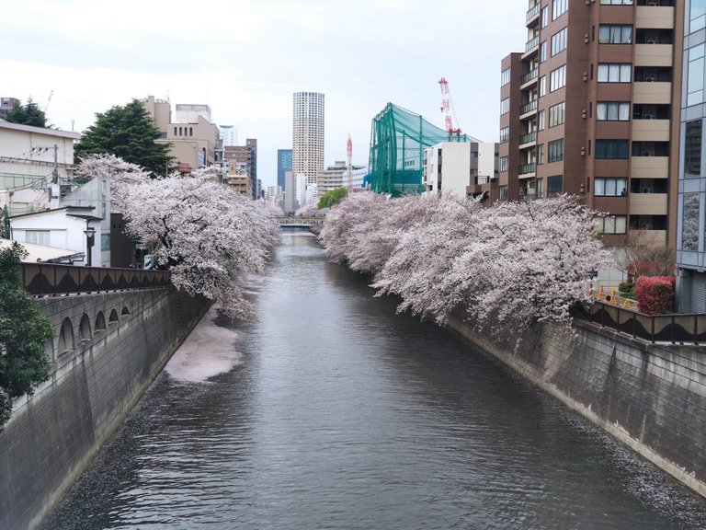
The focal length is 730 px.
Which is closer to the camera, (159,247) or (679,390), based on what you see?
(679,390)

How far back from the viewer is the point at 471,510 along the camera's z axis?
20469 mm

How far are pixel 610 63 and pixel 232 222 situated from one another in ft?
86.2

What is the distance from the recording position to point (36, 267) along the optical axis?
20.0m

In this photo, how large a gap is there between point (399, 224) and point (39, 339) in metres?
54.8

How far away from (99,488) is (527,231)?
22853 millimetres

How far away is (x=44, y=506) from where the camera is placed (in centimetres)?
1870

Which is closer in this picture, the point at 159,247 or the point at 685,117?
the point at 685,117

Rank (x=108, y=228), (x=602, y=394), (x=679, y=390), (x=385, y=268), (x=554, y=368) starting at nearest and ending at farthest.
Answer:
(x=679, y=390)
(x=602, y=394)
(x=554, y=368)
(x=108, y=228)
(x=385, y=268)

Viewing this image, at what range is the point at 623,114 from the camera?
47.2 m

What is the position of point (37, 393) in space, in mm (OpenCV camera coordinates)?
(-8155, 3312, 18906)

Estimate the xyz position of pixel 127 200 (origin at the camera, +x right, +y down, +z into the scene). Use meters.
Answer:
(-15.44, -4.43, 50.09)

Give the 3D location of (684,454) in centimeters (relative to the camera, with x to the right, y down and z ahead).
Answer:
(977, 557, 2158)

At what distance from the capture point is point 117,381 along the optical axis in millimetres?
28016

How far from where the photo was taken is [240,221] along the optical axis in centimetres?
4994

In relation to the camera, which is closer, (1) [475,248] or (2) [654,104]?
(1) [475,248]

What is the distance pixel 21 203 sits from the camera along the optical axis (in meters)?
47.9

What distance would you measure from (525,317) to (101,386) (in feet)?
62.7

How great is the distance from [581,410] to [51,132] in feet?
163

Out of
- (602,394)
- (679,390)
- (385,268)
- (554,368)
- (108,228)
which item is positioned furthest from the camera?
(385,268)

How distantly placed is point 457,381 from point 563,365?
523 centimetres

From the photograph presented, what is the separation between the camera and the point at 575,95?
159 ft

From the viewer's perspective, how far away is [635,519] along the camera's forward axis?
1972 cm
